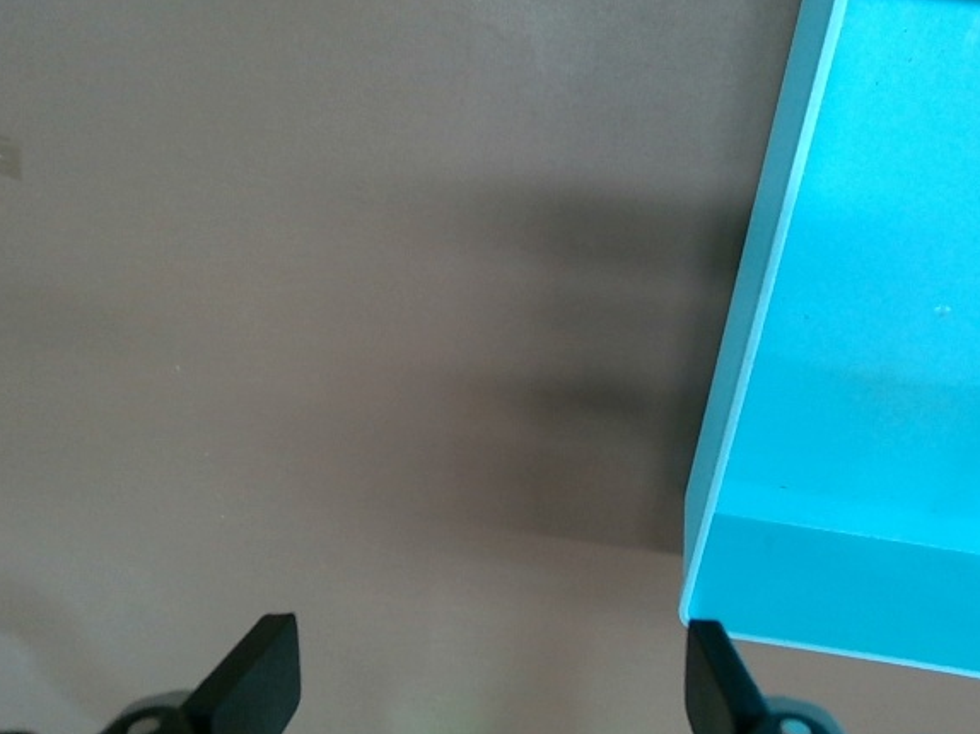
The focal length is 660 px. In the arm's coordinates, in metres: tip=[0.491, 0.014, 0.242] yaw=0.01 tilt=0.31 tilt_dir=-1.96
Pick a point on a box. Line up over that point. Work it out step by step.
Box: pixel (885, 495)
Spot straight below the gripper: (570, 335)
Error right in the image ≈ 0.195 m
Error up in the image ≈ -0.098 m
Image right, in the arm's axes = (cos(yaw), sin(yaw)) = (cos(0.01), sin(0.01)) = (1.000, 0.010)
Image up, in the arm's axes = (-sin(yaw), cos(yaw)) = (-0.010, 1.000)
Move = error right * image right + error up * image up = 0.195 * (1.000, 0.010) + (-0.098) * (-0.010, 1.000) = (0.196, -0.096) m
Target = tip + move = (0.491, 0.014) + (0.196, -0.096) = (0.687, -0.082) m
Length of the move = sqrt(0.196^2 + (-0.096)^2) = 0.218 m
Lined up before moving (within 0.02 m)? 0.218 >= 0.02, so no
